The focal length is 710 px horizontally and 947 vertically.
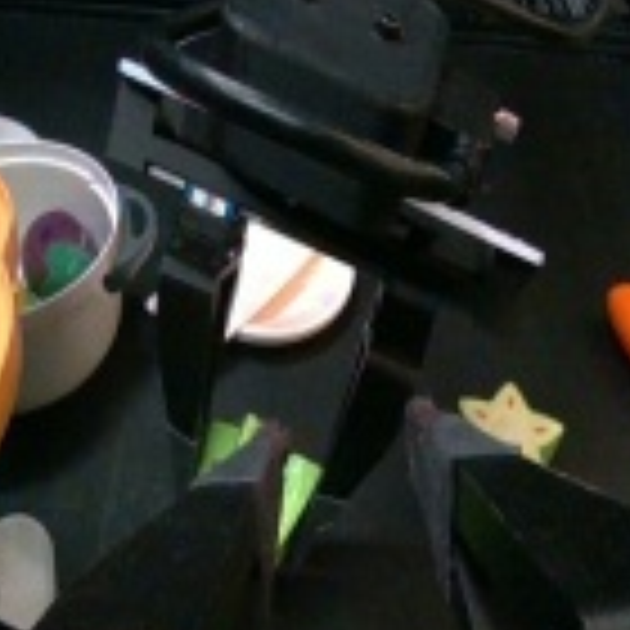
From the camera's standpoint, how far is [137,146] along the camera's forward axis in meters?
0.183

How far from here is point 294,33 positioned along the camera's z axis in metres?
0.151

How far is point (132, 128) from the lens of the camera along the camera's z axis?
18.2cm

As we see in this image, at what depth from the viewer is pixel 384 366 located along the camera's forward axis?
8.68 inches

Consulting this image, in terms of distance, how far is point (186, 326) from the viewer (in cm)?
22.8

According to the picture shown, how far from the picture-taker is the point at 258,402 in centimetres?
39.3

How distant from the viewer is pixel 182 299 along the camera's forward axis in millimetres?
224
